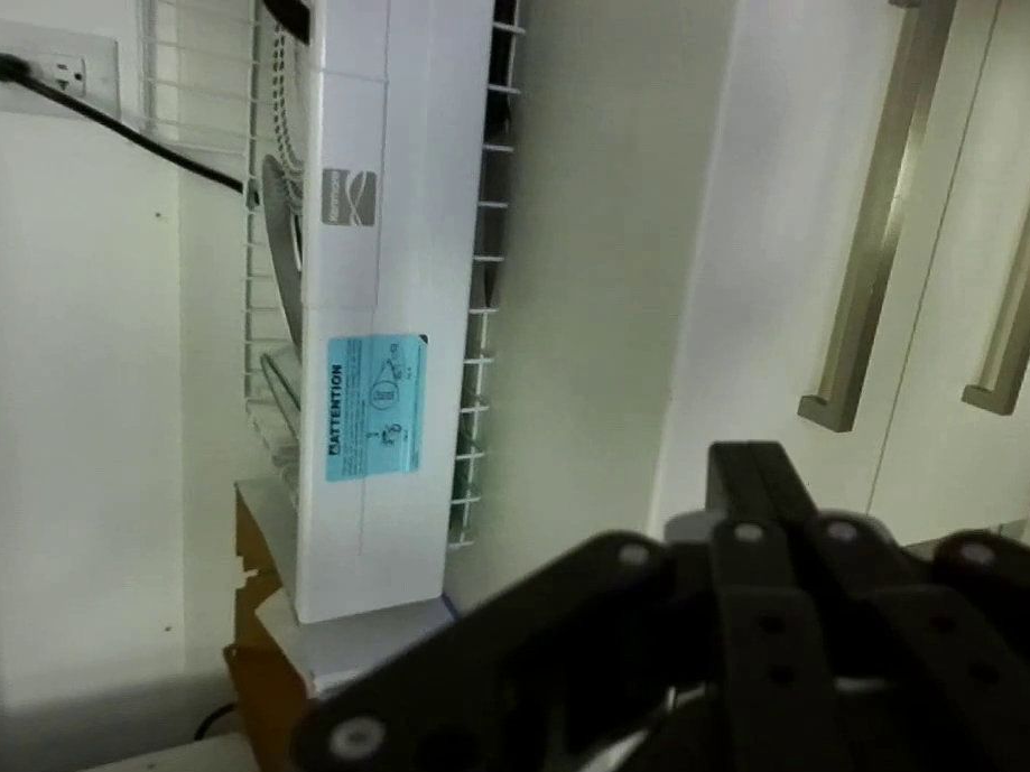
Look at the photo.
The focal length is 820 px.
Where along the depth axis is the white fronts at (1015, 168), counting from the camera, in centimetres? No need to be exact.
It's about 51 centimetres away.
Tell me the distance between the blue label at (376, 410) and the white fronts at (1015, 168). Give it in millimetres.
That's roughly 430 millimetres.
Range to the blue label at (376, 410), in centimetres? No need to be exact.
The blue label at (376, 410) sits about 52 centimetres away.
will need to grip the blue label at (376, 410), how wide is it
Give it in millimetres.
Something like 61 millimetres.
